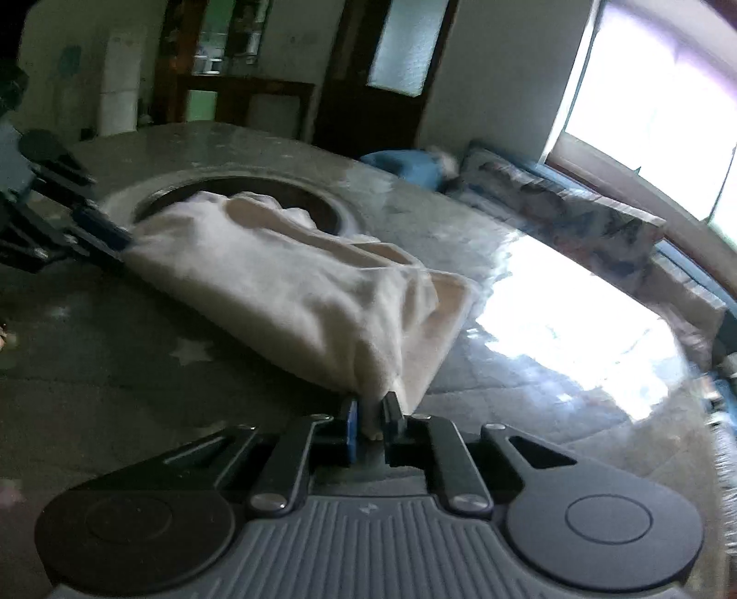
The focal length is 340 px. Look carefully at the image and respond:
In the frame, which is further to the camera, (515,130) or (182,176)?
(515,130)

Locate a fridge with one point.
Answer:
[119,88]

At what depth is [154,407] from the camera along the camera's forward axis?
14.6 centimetres

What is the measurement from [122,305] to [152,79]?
16.465ft

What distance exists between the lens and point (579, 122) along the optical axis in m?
1.902

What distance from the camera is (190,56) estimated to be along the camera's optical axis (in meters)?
2.954

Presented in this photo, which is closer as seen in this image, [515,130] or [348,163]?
[348,163]

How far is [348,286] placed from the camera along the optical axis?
0.210m

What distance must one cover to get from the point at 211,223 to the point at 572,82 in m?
2.204

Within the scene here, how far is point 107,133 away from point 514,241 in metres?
4.391

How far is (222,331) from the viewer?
0.657ft

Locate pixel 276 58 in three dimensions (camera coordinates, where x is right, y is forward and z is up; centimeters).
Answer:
(-77.9, 219.3, 219.9)

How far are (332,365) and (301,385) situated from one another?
4.5 cm

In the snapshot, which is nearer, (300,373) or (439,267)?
(300,373)

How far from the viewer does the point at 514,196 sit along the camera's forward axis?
5.171ft

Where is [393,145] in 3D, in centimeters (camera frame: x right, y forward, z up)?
(17.9, 225.8, 125.7)

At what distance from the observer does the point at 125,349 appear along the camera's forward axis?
0.165 metres

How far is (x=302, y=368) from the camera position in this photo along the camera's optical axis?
158 mm
